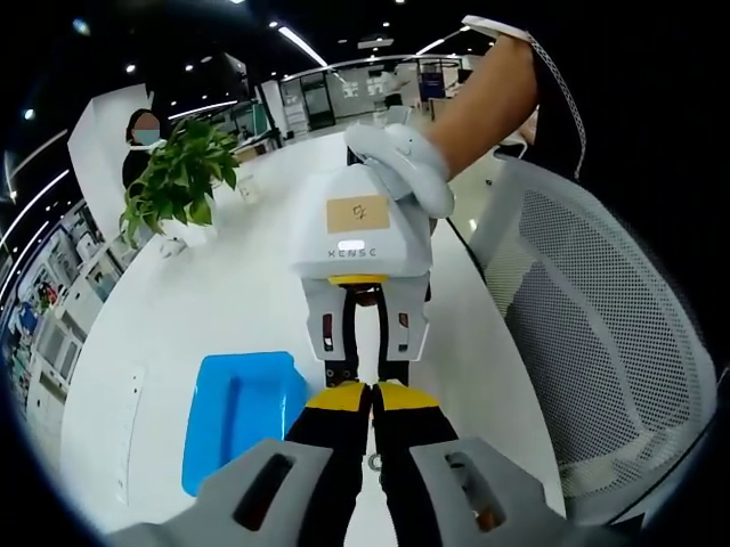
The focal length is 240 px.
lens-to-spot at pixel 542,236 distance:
249 mm.
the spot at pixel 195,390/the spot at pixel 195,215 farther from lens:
The spot at pixel 195,215.
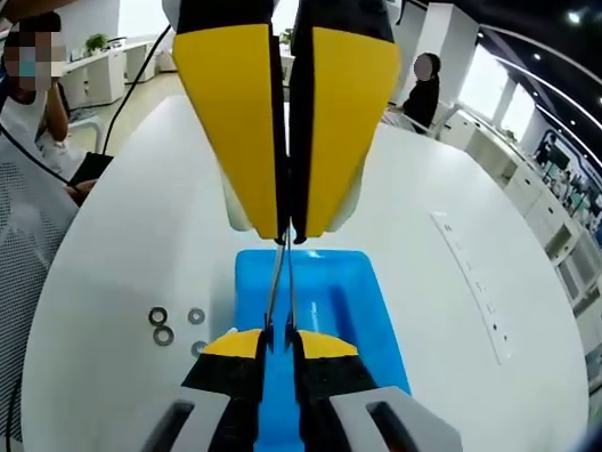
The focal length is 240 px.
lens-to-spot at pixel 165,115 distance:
452 mm.
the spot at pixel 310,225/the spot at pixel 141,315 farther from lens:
The spot at pixel 141,315.
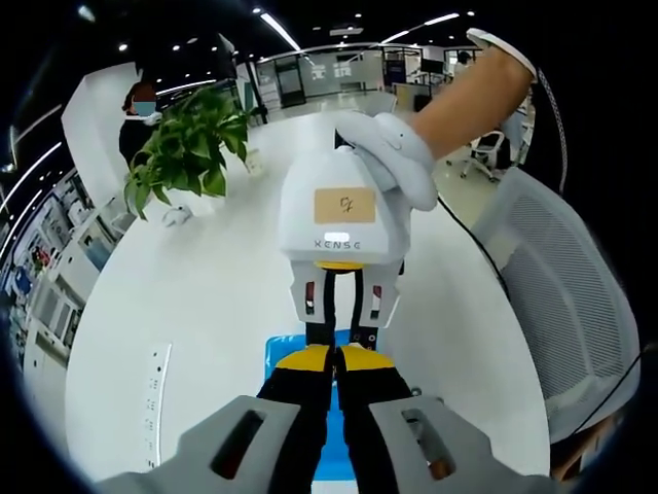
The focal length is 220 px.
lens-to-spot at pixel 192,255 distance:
434 mm.
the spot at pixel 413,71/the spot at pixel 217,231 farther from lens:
The spot at pixel 413,71.
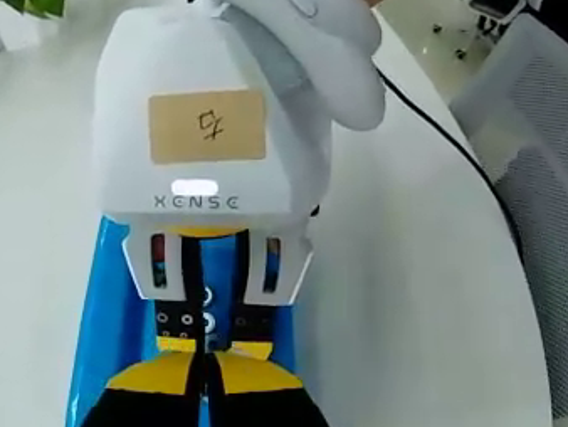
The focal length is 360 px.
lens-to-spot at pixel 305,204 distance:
84 mm.
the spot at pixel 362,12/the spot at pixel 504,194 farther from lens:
The spot at pixel 504,194.
